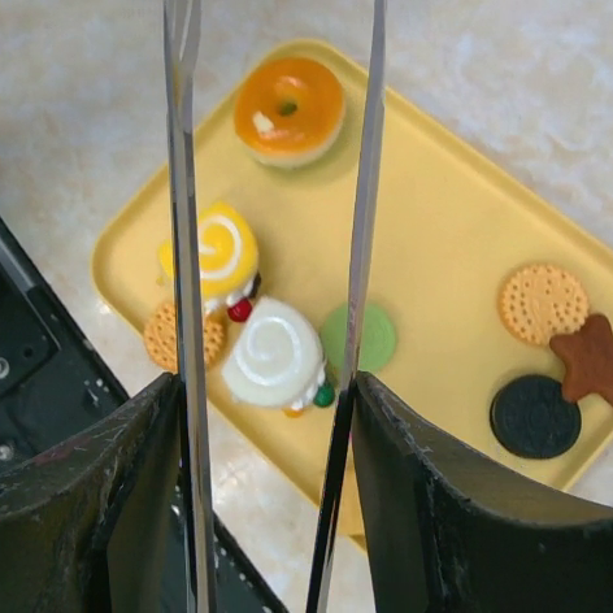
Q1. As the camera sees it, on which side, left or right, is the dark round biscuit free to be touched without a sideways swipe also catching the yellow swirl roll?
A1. Right

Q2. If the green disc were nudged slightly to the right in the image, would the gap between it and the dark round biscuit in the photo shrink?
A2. Yes

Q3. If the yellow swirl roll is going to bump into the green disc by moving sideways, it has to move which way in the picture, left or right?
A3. Right

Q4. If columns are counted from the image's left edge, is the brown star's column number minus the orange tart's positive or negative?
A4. Positive

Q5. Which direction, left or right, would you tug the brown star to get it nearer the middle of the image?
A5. Left

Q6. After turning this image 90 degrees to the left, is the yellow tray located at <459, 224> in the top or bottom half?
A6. Top

